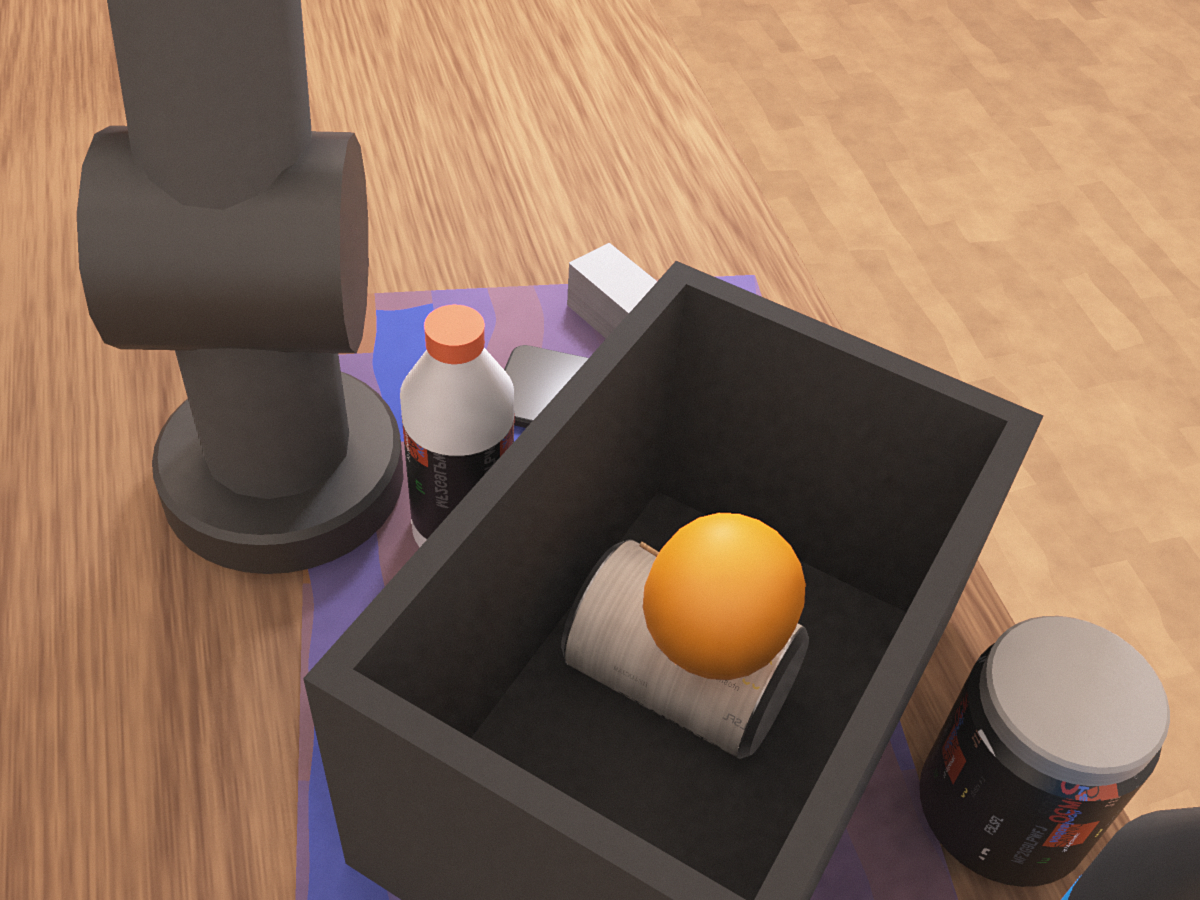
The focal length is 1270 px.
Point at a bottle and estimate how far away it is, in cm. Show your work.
Location: (452, 416)
Opposite edges: (403, 428), (513, 419)
Span in pixels = √((513 - 403)² + (428 - 419)²) = 110 px
True span ≈ 5.7 cm
Depth = focal length × true span / span in pixels = 1270 × 5.7 / 110 = 65.8 cm
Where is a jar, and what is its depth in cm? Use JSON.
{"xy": [1043, 750], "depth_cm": 54.4}
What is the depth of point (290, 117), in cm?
57.8
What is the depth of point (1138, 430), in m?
1.951
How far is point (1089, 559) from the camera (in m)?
1.778
